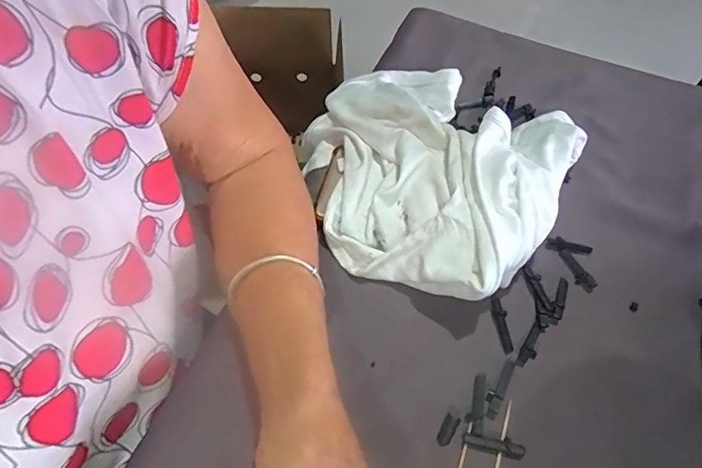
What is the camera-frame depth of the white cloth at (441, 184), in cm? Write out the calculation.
Opposite edges: (297, 150), (583, 148)
Actual span across the view ≈ 22.6 cm
Span in pixels = √((583 − 297)² + (150 − 148)²) = 286 px
Focal length ≈ 470 px
Depth = focal length × actual span ÷ span in pixels = 470 × 22.6 ÷ 286 = 37.1 cm
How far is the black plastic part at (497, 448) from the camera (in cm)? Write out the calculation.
Opposite edges: (462, 436), (525, 452)
Actual span across the view ≈ 3.8 cm
Span in pixels = √((525 − 462)² + (452 − 436)²) = 65 px
Depth = focal length × actual span ÷ span in pixels = 470 × 3.8 ÷ 65 = 27.5 cm
